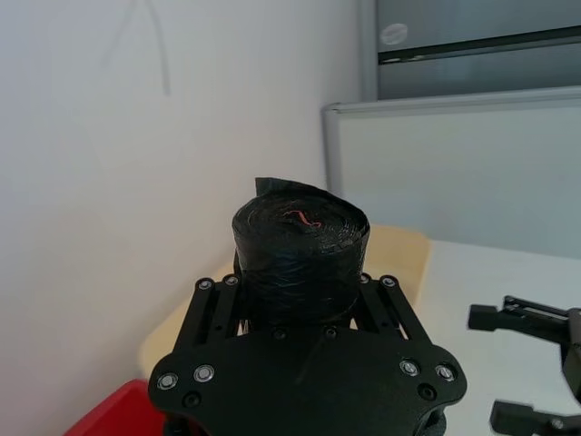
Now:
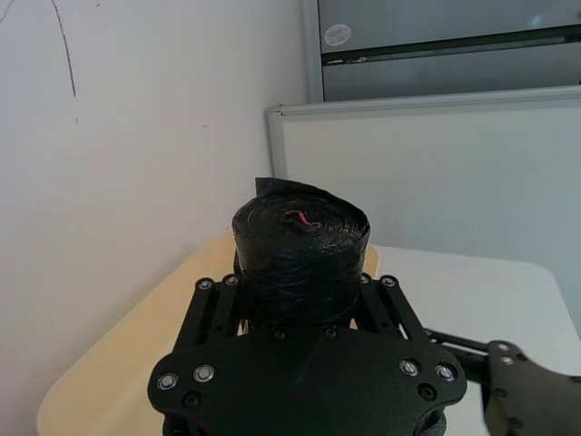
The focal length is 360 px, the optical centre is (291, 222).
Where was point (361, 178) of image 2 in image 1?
[414, 174]
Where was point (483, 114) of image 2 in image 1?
[544, 111]
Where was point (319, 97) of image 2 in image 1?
[373, 95]
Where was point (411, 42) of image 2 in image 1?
[470, 38]
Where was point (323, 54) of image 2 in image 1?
[379, 53]
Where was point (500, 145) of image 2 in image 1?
[562, 142]
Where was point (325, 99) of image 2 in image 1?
[380, 97]
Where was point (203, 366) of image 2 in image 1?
on the gripper
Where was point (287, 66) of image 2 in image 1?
[343, 66]
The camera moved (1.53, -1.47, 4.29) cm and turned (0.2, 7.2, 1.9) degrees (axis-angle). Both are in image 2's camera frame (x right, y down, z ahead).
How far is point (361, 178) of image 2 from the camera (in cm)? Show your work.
In image 1: (414, 174)
Lens distortion: small
Corrected for the turn = (414, 174) rotated by (-0.2, -7.2, -1.9) degrees = (364, 174)
Disparity in y = 174 - 178 = -4 px, too small to triangulate
Depth by eye ~ 79.3 cm
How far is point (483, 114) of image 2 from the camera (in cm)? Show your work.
In image 1: (544, 111)
Lens distortion: small
Corrected for the turn = (544, 111) rotated by (-0.2, -7.2, -1.9) degrees = (478, 114)
Disparity in x = 478 - 483 = -5 px, too small to triangulate
Depth by eye ~ 65.8 cm
